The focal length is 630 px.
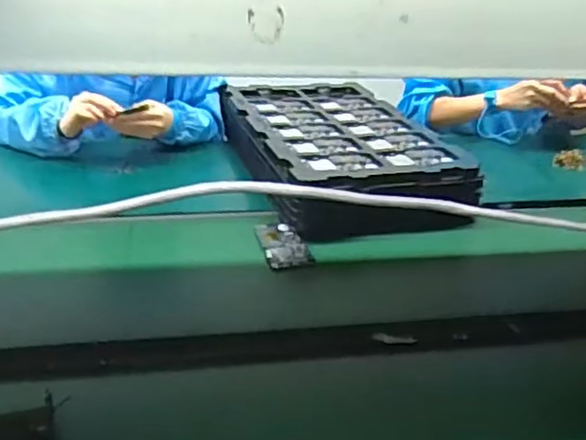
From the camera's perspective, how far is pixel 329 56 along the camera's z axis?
272mm

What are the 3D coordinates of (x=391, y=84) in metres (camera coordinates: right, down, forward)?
(0.225, -0.309, 1.469)

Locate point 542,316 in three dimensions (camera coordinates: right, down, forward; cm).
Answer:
(31.9, 12.4, 81.2)

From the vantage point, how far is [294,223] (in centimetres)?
98.6

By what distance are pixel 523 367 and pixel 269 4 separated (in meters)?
0.648

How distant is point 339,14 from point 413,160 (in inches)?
33.00

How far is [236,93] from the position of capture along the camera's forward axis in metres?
1.381

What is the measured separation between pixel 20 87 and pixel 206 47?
111.2 cm

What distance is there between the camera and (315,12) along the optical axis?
0.262 metres

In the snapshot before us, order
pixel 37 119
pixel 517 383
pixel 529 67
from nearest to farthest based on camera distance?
pixel 529 67, pixel 517 383, pixel 37 119

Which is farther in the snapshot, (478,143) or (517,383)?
(478,143)

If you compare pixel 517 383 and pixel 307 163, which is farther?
pixel 307 163

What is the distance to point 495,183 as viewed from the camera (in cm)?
126.0

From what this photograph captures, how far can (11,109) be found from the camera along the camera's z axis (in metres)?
1.196

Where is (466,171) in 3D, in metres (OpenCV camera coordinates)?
(0.286, -0.079, 1.055)

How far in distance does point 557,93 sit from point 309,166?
25.25 inches

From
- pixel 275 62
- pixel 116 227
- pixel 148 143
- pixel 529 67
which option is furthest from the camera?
pixel 148 143

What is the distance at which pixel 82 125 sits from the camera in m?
1.122

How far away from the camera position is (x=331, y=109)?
1332 mm

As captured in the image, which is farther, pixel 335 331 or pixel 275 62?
pixel 335 331

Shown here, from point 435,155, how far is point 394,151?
71 mm

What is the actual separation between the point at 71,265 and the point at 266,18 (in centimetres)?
69.8

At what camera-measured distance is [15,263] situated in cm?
86.0
